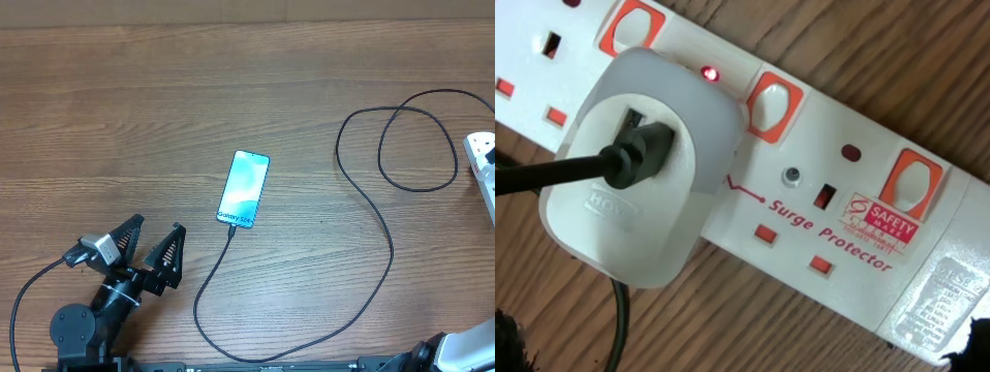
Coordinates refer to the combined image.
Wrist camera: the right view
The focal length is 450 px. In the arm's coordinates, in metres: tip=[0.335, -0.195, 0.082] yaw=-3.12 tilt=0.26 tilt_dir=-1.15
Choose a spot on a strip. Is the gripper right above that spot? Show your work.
Strip: at (867, 206)
Spot straight below the gripper: (771, 240)
Offset right in the picture ≈ 0.033 m
Offset up in the picture ≈ 0.013 m
Picture right, in the arm's axes = (cos(yaw), sin(yaw)) = (cos(-3.12), sin(-3.12)) = (-1.000, -0.022)
Picture up, in the arm's axes = (-sin(yaw), cos(yaw)) = (0.022, -1.000)
Move = offset right × picture right + offset up × picture up = 0.033 × (-1.000, -0.022) + 0.013 × (0.022, -1.000) = (-0.033, -0.014) m
Goal = tip + move = (0.335, -0.195) + (-0.033, -0.014) = (0.302, -0.209) m
Length of the move = √((-0.033)² + (-0.014)²) = 0.036 m
Lined up (within 0.02 m)? 0.036 ≥ 0.02, so no
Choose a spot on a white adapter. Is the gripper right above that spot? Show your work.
White adapter: at (608, 228)
Spot straight below the gripper: (771, 240)
Offset right in the picture ≈ -0.045 m
Offset up in the picture ≈ 0.012 m
Picture right, in the arm's axes = (cos(yaw), sin(yaw)) = (cos(-3.12), sin(-3.12)) = (-1.000, -0.022)
Picture up, in the arm's axes = (-sin(yaw), cos(yaw)) = (0.022, -1.000)
Move = offset right × picture right + offset up × picture up = -0.045 × (-1.000, -0.022) + 0.012 × (0.022, -1.000) = (0.045, -0.011) m
Goal = tip + move = (0.335, -0.195) + (0.045, -0.011) = (0.380, -0.206) m
Length of the move = √(0.045² + (-0.011)²) = 0.046 m
Lined up (within 0.02 m)? 0.046 ≥ 0.02, so no
